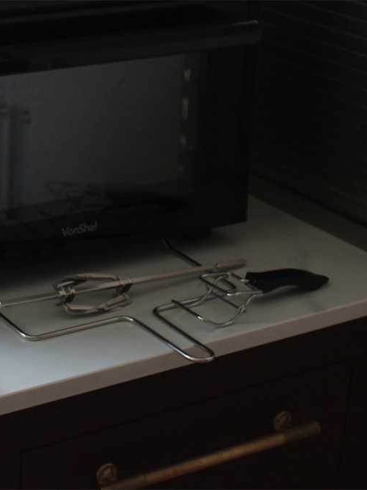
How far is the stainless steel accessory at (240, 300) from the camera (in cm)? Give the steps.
Edges: (155, 307), (322, 288)
Real size ≈ 18.3 cm
Apparent size = sqrt((322 - 155)^2 + (307 - 288)^2) = 168 px
Focal length ≈ 2030 px
Distance = focal length * real size / apparent size = 2030 * 18.3 / 168 = 221.1 cm
